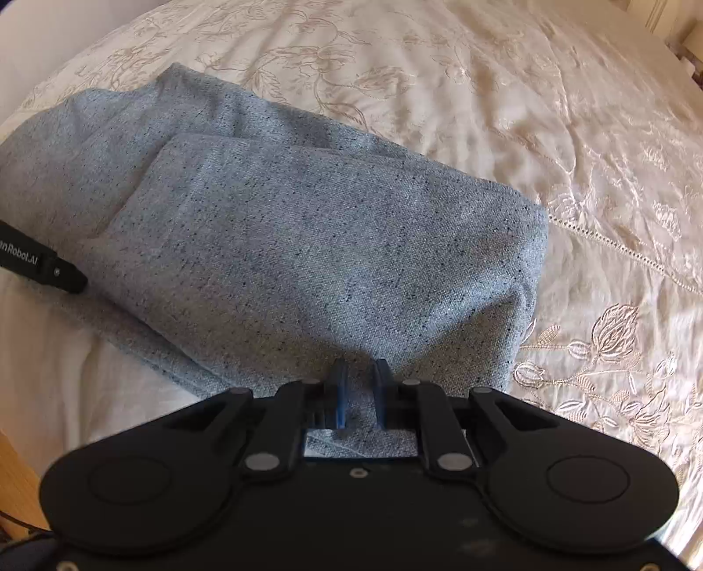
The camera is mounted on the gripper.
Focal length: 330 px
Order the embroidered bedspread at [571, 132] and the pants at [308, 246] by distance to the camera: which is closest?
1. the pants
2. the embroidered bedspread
1
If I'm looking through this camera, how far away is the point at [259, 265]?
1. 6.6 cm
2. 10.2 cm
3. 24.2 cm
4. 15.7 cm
4
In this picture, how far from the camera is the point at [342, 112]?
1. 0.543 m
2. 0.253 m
2
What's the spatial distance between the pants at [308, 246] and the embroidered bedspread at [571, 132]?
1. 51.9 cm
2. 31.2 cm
2
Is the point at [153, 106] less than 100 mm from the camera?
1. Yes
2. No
2
